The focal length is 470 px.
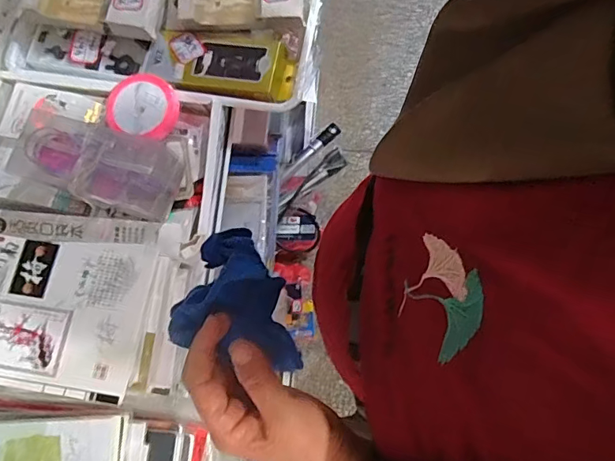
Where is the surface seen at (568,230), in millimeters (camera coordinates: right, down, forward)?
(109, 0, 186)

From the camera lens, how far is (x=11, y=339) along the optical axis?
1.536 feet

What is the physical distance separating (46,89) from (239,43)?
239mm

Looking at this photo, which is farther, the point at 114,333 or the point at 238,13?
the point at 238,13

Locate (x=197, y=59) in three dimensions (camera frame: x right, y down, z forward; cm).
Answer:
(-13.7, -21.6, 60.3)

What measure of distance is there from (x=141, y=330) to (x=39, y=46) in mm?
421

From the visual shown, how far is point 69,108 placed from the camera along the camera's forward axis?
598 millimetres

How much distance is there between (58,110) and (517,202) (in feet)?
1.865

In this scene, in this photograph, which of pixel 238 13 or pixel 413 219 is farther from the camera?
pixel 238 13

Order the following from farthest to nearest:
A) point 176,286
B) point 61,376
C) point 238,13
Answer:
1. point 238,13
2. point 176,286
3. point 61,376

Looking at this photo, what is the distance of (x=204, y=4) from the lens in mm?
616

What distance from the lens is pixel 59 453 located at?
0.538 metres

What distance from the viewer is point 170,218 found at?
55.9 centimetres

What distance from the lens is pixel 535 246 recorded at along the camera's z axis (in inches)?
7.97

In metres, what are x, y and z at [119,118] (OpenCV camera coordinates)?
(-0.219, -0.132, 0.569)

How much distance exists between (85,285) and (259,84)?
306 mm

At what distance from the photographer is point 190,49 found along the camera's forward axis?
61.4cm

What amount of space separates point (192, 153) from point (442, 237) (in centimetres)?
40.1

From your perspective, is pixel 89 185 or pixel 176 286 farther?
pixel 176 286

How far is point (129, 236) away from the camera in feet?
1.762

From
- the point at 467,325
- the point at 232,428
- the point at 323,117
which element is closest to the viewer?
the point at 467,325

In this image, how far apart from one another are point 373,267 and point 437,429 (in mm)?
110

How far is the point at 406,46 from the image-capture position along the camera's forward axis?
5.255 ft
